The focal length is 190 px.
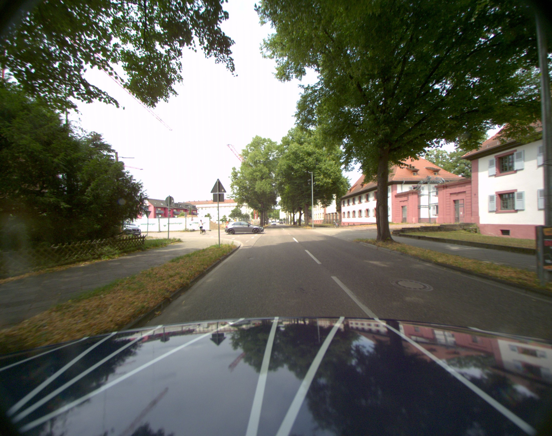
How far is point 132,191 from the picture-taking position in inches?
348

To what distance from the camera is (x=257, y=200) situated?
39234mm

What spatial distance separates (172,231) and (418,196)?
33.8m

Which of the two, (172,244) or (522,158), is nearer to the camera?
(172,244)

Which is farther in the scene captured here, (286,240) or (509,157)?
(509,157)

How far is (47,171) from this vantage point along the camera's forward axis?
6.36 metres

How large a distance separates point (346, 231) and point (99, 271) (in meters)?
18.3

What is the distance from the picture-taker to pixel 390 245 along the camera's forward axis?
905cm

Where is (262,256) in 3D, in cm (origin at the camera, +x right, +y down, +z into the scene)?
(-65, 164, 869)

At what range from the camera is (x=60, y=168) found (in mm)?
6937

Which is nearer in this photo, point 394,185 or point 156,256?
point 156,256

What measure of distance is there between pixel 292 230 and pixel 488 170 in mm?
18102

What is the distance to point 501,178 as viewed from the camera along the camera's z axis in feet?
50.8

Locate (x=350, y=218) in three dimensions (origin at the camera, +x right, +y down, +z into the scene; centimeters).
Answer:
(1765, -41, 4688)

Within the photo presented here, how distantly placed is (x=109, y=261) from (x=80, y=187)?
3.87 metres

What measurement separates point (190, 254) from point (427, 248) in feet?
36.0

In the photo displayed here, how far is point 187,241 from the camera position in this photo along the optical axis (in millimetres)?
14934

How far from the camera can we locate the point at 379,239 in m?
9.94

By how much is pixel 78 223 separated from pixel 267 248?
315 inches

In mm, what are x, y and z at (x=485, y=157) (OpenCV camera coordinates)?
(17884, -5349, 16644)

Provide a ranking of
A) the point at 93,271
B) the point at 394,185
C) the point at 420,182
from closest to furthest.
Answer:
1. the point at 93,271
2. the point at 420,182
3. the point at 394,185

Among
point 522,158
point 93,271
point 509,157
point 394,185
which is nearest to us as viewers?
point 93,271

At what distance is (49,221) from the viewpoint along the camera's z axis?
639 centimetres
